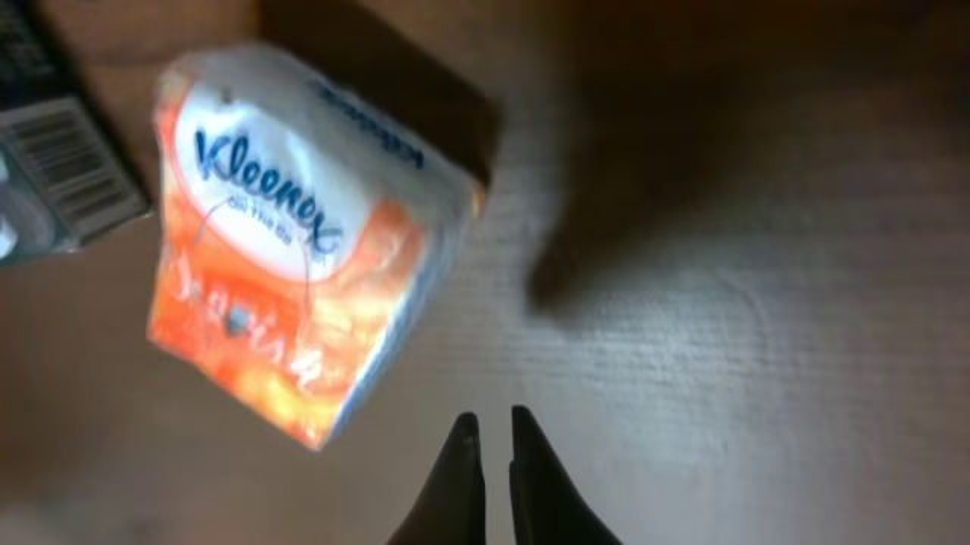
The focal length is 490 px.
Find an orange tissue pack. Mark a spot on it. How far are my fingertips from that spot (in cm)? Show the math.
Where the fingertips would meet: pixel (479, 451), depth ≈ 9.5 cm
Orange tissue pack: pixel (319, 206), depth ≈ 8.0 cm
Ahead = object depth - fingertip depth = 8.0 - 9.5 = -1.5 cm
Right of the fingertips ≈ -2.6 cm
Down from the fingertips ≈ -4.5 cm
Total distance = sqrt(ahead^2 + right^2 + down^2) = sqrt((-1.5)^2 + (-2.6)^2 + (-4.5)^2) = 5.4 cm
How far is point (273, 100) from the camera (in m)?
0.08
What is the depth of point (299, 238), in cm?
8.2
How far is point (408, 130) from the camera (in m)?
0.09
